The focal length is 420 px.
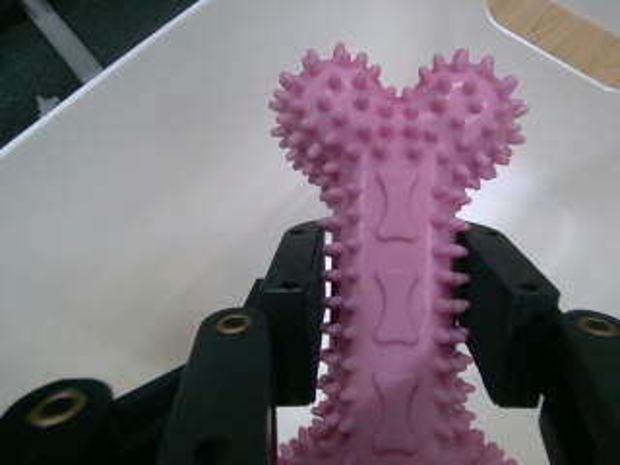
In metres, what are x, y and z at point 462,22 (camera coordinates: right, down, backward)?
(0.085, -0.118, -0.228)

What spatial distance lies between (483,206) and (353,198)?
8.21 inches

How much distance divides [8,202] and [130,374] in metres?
0.10

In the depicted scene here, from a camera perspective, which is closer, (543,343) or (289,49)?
(543,343)

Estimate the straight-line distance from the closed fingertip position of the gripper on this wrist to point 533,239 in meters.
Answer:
0.18

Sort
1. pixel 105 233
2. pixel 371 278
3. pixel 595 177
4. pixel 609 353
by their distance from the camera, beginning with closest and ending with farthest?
pixel 609 353 → pixel 371 278 → pixel 105 233 → pixel 595 177

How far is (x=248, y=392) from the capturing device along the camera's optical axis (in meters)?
0.06

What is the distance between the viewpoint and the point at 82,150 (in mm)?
155

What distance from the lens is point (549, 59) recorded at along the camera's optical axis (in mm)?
203

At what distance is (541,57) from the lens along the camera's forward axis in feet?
0.67

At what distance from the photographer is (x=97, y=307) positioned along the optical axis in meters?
0.20

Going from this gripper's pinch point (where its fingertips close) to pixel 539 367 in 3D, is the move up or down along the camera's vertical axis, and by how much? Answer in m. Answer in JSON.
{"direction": "down", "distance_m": 0.016}

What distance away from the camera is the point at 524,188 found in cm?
26.1

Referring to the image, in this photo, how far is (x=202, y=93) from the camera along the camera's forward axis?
180 mm

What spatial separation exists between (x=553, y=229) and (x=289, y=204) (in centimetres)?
16.5

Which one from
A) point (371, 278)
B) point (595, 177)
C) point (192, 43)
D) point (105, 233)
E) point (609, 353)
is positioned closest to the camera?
point (609, 353)

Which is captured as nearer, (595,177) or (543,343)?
(543,343)

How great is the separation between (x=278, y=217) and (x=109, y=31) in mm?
1356

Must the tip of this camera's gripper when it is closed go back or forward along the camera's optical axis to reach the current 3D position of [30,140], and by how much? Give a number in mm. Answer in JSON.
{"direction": "forward", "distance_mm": 28}

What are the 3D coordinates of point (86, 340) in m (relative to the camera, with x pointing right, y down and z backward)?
(-0.093, 0.045, -0.185)

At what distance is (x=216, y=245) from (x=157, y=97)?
0.344 feet

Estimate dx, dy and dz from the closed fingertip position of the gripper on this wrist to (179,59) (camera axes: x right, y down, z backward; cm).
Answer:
(-6.9, -7.3, -5.0)

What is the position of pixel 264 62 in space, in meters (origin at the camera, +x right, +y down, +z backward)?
(-0.020, -0.077, -0.193)

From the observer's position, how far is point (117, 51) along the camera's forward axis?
51.14 inches

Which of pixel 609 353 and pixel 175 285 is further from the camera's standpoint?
pixel 175 285

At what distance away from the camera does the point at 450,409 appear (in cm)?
7.3

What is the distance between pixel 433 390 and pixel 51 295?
0.16 metres
